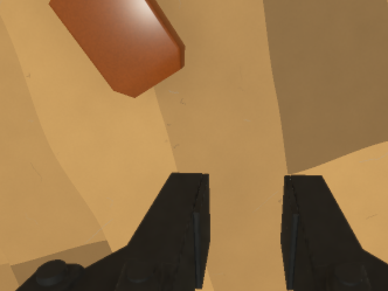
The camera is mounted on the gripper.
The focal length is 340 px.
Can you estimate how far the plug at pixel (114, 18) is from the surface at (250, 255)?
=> around 11.4 cm
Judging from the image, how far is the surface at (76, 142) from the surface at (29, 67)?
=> around 3.2 cm
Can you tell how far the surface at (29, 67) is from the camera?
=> around 13.9 cm
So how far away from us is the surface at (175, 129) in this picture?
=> around 14.0 cm
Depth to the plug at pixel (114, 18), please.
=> around 11.6 cm
